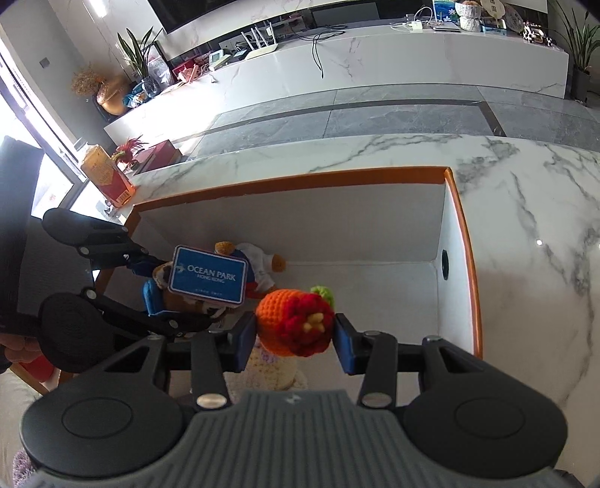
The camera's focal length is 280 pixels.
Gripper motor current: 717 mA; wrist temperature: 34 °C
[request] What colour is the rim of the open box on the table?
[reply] The rim of the box is orange.
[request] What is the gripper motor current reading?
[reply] 717 mA
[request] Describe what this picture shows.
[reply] Black grippers reach over an open box on a marble-patterned table, with soft toys and a knitted item, in a bright living room.
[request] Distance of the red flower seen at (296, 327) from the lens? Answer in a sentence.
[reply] The z-distance from the camera to the red flower seen at (296, 327) is 12.4 centimetres.
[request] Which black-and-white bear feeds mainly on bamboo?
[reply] The giant panda feeds mainly on bamboo.
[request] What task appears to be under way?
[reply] Handling soft toys at a box
